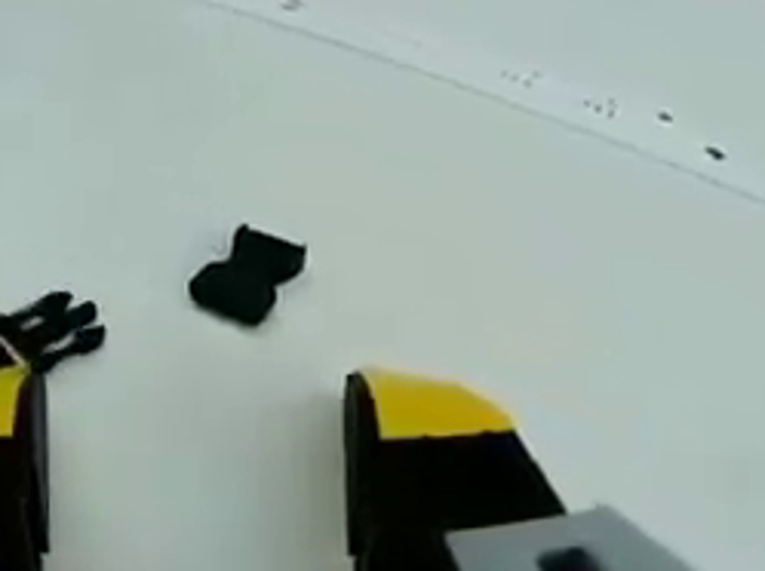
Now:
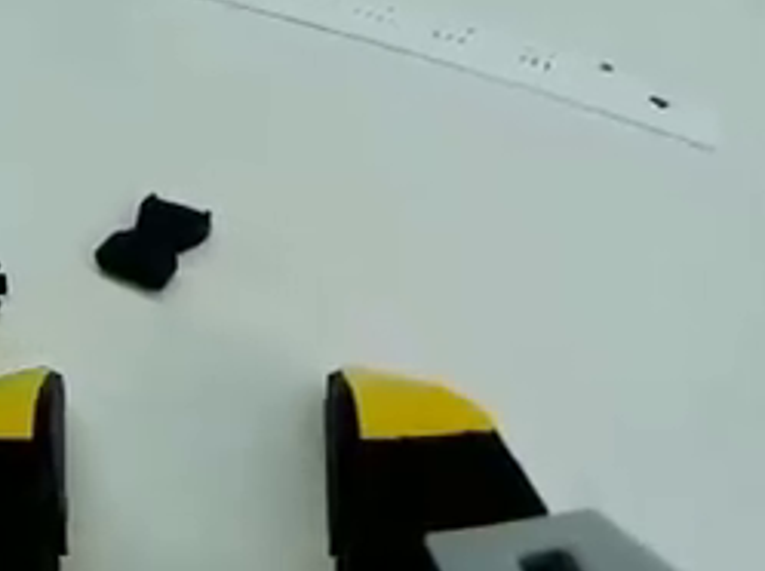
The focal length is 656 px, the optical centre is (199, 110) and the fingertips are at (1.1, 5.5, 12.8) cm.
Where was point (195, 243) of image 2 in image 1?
[291, 276]
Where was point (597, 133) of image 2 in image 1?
[655, 181]
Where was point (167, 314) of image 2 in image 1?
[263, 350]
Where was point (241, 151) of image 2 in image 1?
[303, 177]
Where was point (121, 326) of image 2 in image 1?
[218, 364]
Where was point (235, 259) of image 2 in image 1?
[326, 289]
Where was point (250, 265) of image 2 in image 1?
[336, 298]
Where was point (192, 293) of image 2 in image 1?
[286, 326]
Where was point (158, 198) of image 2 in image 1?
[251, 228]
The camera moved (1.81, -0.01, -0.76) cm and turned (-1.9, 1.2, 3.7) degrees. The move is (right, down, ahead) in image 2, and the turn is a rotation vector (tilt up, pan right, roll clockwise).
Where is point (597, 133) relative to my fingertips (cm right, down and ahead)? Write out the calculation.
Match in image 1: (655, 181)
Lens distortion: too large to triangulate
Depth by eye ≈ 22.3 cm
Right of the camera ≈ 15.6 cm
Down from the camera ≈ 0.9 cm
From the fingertips = (right, down, depth) - fingertips = (15.6, 0.9, 22.3) - (1.1, 5.5, 12.8) = (14.5, -4.6, 9.5) cm
Would the fingertips close on that exact spot? no
